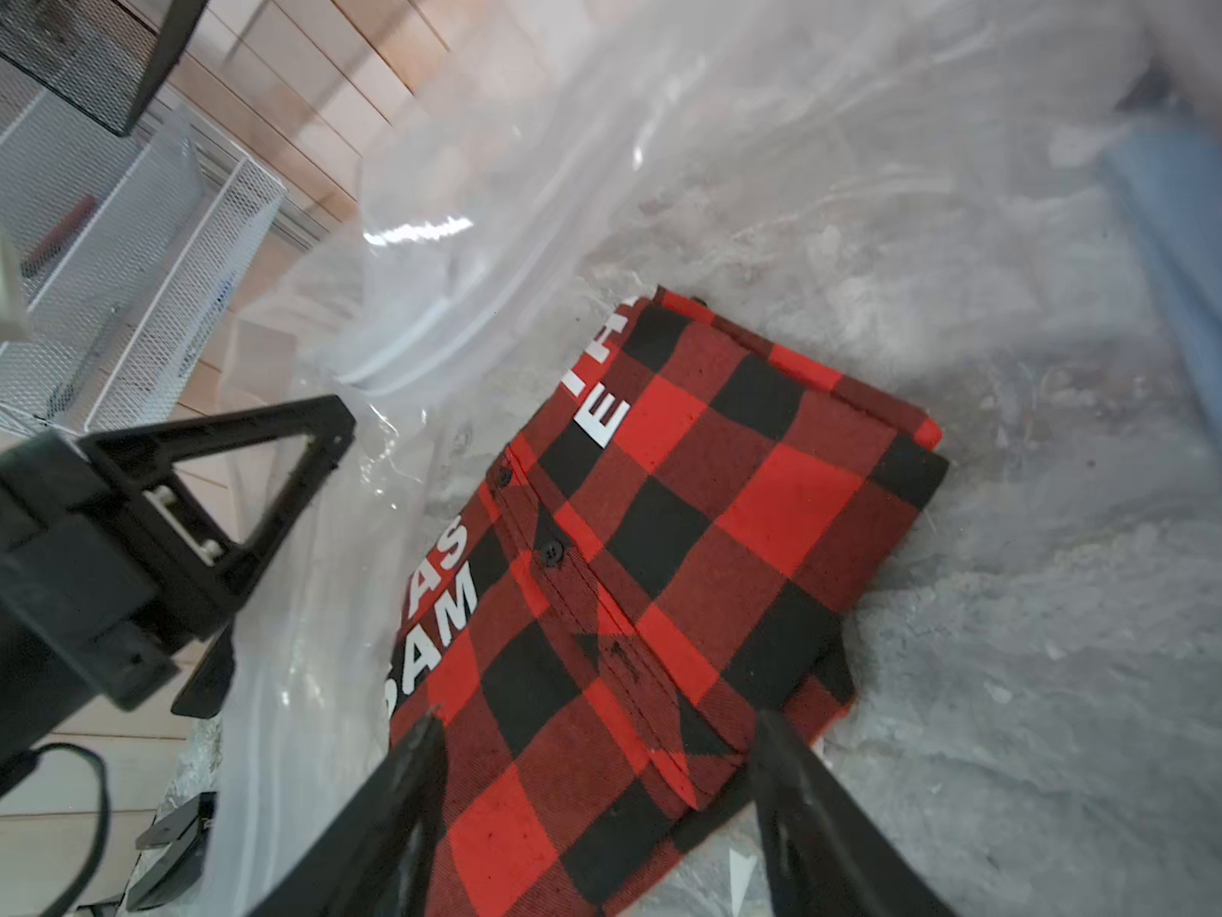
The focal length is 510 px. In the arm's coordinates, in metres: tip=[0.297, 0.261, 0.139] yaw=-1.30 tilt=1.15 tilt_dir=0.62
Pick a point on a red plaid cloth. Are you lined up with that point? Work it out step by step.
Red plaid cloth: at (634, 590)
Spot straight below the gripper: (825, 775)
Offset right in the picture ≈ -0.057 m
Offset up in the picture ≈ 0.064 m
Picture right, in the arm's axes = (cos(yaw), sin(yaw)) = (cos(-1.30), sin(-1.30)) = (0.267, -0.964)
Picture up, in the arm's axes = (-sin(yaw), cos(yaw)) = (0.964, 0.267)
Move = offset right * picture right + offset up * picture up = -0.057 * (0.267, -0.964) + 0.064 * (0.964, 0.267) = (0.046, 0.072) m
Target = tip + move = (0.297, 0.261) + (0.046, 0.072) = (0.343, 0.333) m
Length of the move = sqrt(0.046^2 + 0.072^2) = 0.085 m
Lined up (within 0.02 m)? 0.085 >= 0.02, so no
